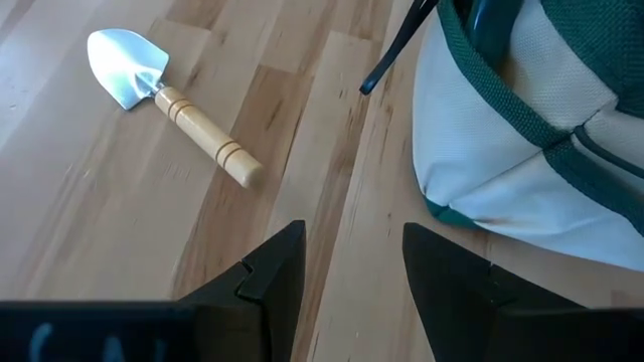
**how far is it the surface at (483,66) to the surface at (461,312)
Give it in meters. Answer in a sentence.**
The real-world distance between the surface at (483,66) and the surface at (461,312) is approximately 0.098 meters.

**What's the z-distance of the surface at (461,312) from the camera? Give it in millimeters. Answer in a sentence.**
The distance between the lens and the surface at (461,312) is 70 millimeters.

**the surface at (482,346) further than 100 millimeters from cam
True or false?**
False

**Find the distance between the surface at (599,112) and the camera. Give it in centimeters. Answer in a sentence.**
Seen from the camera, the surface at (599,112) lies at a depth of 10.8 centimeters.

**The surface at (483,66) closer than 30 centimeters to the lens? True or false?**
True

